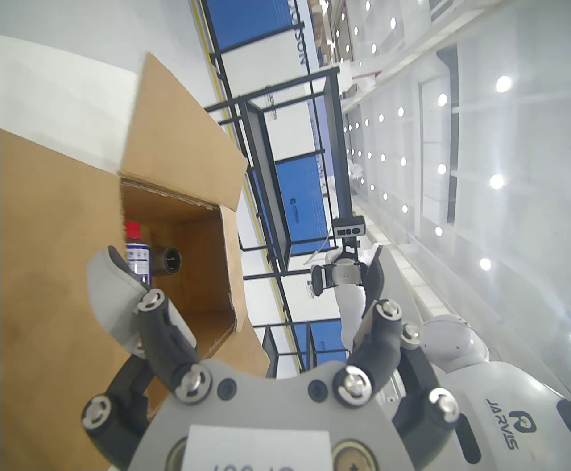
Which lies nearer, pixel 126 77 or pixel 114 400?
pixel 114 400

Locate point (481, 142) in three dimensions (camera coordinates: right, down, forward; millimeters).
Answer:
(3699, -1726, 3505)

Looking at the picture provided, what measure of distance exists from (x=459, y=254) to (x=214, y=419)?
19.371 ft

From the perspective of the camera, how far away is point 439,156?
4276mm

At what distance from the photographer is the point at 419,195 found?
471.2 cm

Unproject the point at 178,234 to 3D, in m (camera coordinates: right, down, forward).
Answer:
(-0.177, -0.009, 0.398)

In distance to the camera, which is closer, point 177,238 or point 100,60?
point 177,238

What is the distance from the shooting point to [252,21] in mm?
2346

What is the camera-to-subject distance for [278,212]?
1169 mm

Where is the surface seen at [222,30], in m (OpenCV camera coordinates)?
(-0.607, -2.521, 2.423)

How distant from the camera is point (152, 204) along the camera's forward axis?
27.8 cm

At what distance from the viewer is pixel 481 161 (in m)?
3.58

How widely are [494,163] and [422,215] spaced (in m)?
1.73

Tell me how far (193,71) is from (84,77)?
2.30 m

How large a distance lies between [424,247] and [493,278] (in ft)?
4.70

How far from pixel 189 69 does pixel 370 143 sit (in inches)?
196.75

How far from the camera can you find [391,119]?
4.78 metres

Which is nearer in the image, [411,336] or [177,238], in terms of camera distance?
[411,336]

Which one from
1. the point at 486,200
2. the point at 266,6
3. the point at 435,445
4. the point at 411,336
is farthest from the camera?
the point at 486,200

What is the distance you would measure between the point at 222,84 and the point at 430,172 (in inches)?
175.80

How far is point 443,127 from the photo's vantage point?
4000 millimetres

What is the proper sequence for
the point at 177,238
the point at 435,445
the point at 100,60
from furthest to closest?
the point at 100,60, the point at 177,238, the point at 435,445

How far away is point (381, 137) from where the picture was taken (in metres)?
5.17
